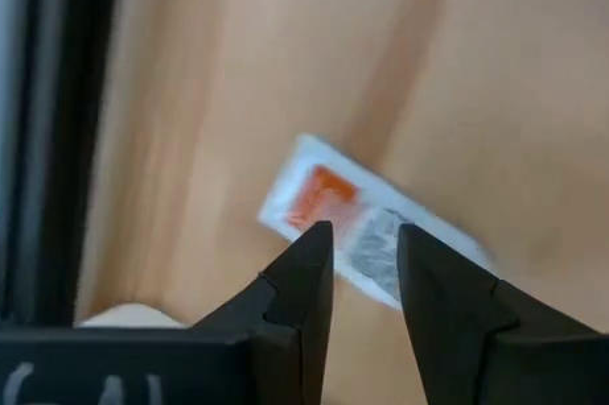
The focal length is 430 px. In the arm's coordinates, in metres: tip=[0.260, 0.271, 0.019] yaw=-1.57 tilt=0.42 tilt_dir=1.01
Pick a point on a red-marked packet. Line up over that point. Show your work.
Red-marked packet: pixel (350, 222)
Spot straight below the gripper: (381, 237)
Error right in the image ≈ -0.009 m
Error up in the image ≈ 0.004 m
Image right, in the arm's axes = (cos(yaw), sin(yaw)) = (cos(-1.57), sin(-1.57)) = (0.001, -1.000)
Image up, in the arm's axes = (-sin(yaw), cos(yaw)) = (1.000, 0.001)
Move = error right × image right + error up × image up = -0.009 × (0.001, -1.000) + 0.004 × (1.000, 0.001) = (0.004, 0.009) m
Target = tip + move = (0.260, 0.271) + (0.004, 0.009) = (0.264, 0.280) m
Length of the move = √(0.004² + 0.009²) = 0.010 m
Lined up before moving (within 0.02 m)? 0.010 < 0.02, so yes
